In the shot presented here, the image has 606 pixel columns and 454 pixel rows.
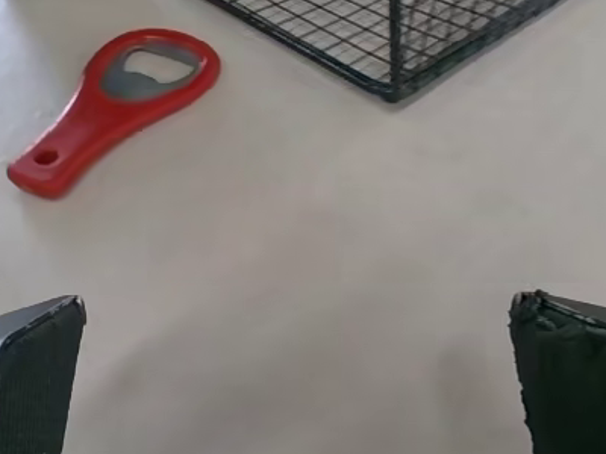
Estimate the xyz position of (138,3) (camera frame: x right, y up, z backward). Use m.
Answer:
(-0.068, 0.093, -0.247)

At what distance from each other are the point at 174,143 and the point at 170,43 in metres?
0.05

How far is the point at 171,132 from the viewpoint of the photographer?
7.61 inches

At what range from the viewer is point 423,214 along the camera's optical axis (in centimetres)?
17.0

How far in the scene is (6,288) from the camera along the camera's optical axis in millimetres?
147

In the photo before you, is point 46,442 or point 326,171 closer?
point 46,442

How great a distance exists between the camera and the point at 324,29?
0.24m

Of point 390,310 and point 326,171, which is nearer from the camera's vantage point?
point 390,310

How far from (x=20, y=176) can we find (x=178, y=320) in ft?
0.23

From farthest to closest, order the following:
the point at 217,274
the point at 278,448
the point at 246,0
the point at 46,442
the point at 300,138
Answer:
1. the point at 246,0
2. the point at 300,138
3. the point at 217,274
4. the point at 278,448
5. the point at 46,442

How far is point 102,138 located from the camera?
18.1 cm

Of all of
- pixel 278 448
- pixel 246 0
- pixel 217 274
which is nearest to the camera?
pixel 278 448

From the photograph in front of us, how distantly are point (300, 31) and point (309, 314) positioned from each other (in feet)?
0.43

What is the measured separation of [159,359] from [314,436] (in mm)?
39

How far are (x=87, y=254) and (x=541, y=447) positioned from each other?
0.385ft

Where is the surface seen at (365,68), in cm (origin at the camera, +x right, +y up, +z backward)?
(2.2, 5.5, -21.7)

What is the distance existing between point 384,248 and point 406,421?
0.05 m

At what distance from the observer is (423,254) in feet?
0.52

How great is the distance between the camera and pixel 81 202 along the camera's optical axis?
0.558 feet

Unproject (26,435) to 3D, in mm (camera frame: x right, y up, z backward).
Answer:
(-35, -27, -72)

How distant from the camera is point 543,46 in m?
0.23

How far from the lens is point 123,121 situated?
18.6 cm

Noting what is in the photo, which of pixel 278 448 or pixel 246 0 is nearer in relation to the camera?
pixel 278 448
